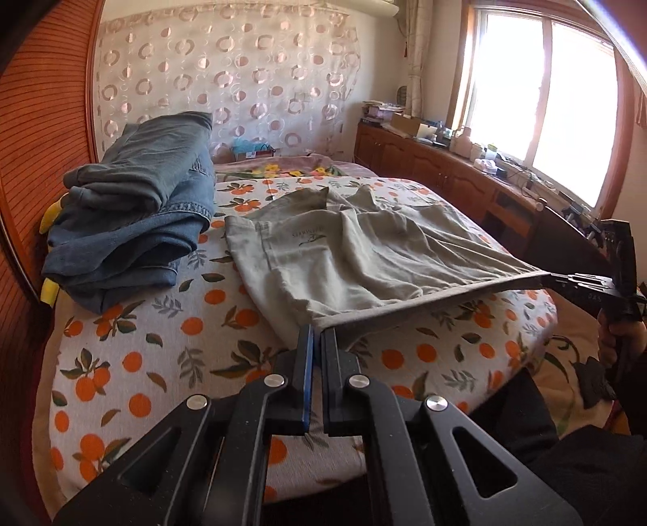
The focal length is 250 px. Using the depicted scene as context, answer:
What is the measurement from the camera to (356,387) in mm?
73

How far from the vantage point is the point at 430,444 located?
5.2 centimetres

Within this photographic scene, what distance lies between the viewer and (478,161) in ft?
4.007

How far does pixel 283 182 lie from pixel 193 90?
175.7 centimetres

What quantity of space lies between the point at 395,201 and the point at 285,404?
18.03 inches

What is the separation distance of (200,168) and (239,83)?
190.0 centimetres

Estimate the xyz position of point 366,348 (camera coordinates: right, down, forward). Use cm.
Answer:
(4.3, 6.6, 20.7)

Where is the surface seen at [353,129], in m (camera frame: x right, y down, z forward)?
(0.344, -1.358, 2.103)

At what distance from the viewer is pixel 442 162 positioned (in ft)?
4.620

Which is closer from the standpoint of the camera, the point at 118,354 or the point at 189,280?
the point at 118,354

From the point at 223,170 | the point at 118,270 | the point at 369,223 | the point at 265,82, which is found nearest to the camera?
the point at 118,270

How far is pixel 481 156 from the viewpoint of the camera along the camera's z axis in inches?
53.71

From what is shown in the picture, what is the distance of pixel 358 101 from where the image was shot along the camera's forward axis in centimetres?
192.9

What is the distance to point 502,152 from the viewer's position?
1321 mm

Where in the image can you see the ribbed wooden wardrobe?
(45,134)

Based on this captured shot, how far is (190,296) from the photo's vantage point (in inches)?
8.85

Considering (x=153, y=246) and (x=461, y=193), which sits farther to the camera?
(x=461, y=193)

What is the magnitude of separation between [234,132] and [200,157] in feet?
6.148
